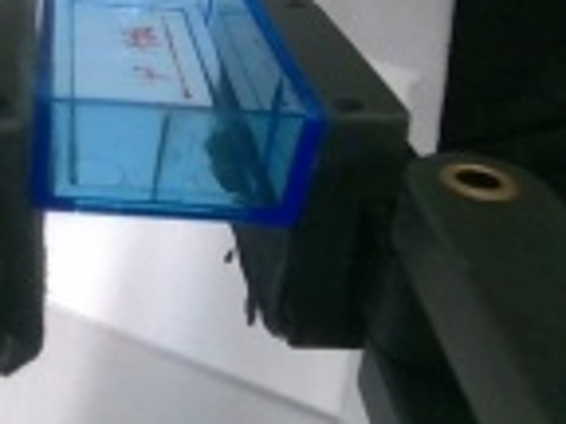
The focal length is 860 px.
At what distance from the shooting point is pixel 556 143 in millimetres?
277

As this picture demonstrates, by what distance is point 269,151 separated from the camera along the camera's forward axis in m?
0.088

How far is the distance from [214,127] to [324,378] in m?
0.136

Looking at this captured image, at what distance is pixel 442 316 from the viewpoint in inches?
2.98

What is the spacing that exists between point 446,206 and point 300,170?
1.4 cm

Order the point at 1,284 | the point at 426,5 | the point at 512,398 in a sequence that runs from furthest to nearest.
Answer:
the point at 426,5 → the point at 1,284 → the point at 512,398

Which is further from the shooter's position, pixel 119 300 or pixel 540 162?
pixel 540 162

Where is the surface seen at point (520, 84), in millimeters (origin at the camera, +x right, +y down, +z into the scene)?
(72, -41, 290)

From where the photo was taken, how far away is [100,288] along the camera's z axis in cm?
20.0

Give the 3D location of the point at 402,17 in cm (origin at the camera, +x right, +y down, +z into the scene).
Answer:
(3.5, -5.9, 27.0)

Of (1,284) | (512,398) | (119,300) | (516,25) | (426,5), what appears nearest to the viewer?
(512,398)

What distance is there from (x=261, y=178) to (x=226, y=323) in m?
0.124

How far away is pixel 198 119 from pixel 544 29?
0.248 meters

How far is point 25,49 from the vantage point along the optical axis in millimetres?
92

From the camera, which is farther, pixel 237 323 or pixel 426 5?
pixel 426 5

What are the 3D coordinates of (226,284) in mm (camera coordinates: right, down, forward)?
(-14, 18, 213)

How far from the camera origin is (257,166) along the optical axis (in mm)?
88

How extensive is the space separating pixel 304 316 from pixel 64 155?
32 mm

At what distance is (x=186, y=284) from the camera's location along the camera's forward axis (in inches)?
8.22

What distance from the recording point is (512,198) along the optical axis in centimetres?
8.5

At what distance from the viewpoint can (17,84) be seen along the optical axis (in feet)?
0.278

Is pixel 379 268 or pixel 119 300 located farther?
pixel 119 300

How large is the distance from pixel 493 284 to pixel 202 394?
13.8 cm
